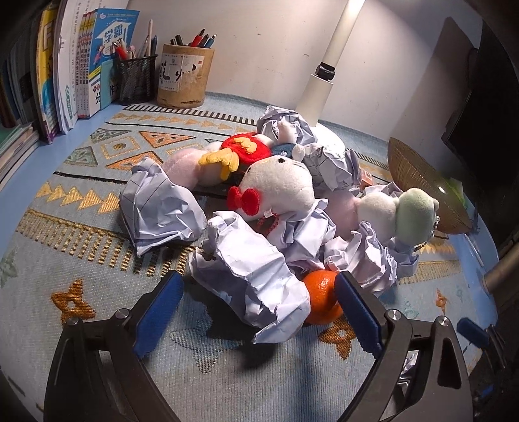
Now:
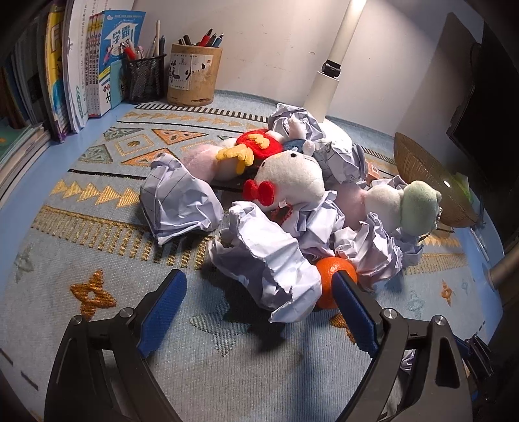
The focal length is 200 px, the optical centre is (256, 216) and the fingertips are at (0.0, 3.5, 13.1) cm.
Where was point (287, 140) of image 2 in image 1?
[276, 144]
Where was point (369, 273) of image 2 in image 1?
[362, 286]
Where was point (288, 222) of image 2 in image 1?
[274, 233]
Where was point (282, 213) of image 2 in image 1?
[268, 223]
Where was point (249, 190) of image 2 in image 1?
[233, 198]
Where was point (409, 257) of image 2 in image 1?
[404, 268]
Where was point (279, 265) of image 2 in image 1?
[263, 282]
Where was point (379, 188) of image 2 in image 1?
[373, 195]
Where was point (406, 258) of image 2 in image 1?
[401, 269]
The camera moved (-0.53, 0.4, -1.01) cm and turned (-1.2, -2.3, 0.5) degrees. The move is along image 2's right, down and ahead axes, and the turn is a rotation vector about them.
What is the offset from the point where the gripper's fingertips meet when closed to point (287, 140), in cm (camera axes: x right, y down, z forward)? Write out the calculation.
Same point in image 1: (276, 144)
Lens distortion: small
Without the rotation = (276, 144) rotated by (1.2, 2.3, -0.5) degrees = (284, 139)
Shift in x = 284 - 287 = -3 px, too small to triangulate
Estimated depth ≈ 18.7 cm
Right of the camera ≈ 3.1 cm
Down from the camera ≈ -7.6 cm
From the fingertips = (right, down, depth) - fingertips = (3.1, -7.6, 18.7) - (0.0, 3.5, 13.1) = (3.1, -11.1, 5.6) cm
Between the fingers? no
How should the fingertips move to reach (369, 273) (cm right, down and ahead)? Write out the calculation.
Same point in image 1: (362, 286)
Lens distortion: too large to triangulate
Estimated depth ≈ 13.6 cm
Right of the camera ≈ 9.0 cm
Down from the camera ≈ 4.5 cm
From the fingertips = (right, down, depth) - fingertips = (9.0, 4.5, 13.6) - (0.0, 3.5, 13.1) = (9.0, 1.0, 0.5) cm
Between the fingers? no
